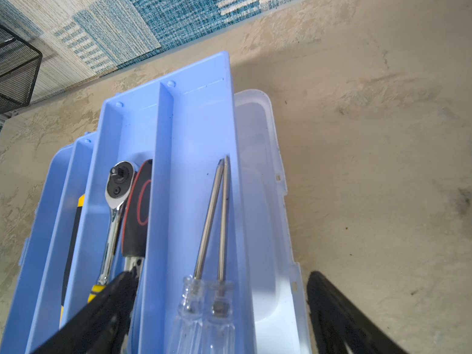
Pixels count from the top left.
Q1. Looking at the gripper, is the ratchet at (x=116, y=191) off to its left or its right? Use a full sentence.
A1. Relative to the gripper, the ratchet at (x=116, y=191) is on the left.

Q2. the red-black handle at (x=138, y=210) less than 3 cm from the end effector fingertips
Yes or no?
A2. No

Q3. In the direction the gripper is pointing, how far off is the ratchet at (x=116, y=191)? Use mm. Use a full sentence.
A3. In the gripper's forward direction, the gap from the tips to the ratchet at (x=116, y=191) measures 70 mm.

